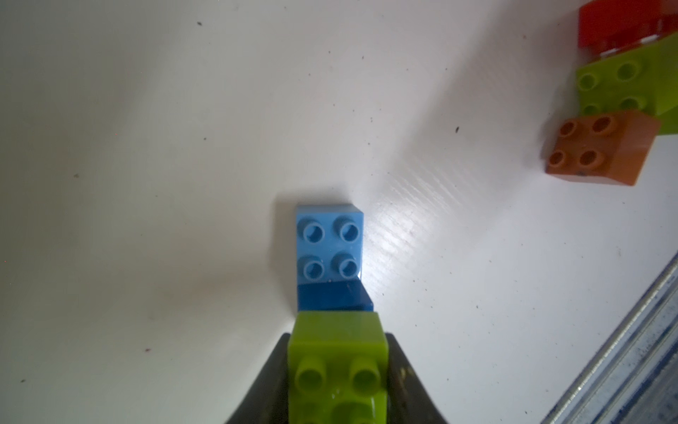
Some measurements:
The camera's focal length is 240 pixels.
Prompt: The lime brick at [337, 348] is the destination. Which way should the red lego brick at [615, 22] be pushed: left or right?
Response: left

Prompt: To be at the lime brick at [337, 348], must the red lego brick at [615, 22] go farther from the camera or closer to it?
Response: closer

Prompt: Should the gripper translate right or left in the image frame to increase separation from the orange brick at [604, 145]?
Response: left

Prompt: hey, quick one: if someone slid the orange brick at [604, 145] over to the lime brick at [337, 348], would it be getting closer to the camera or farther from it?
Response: closer

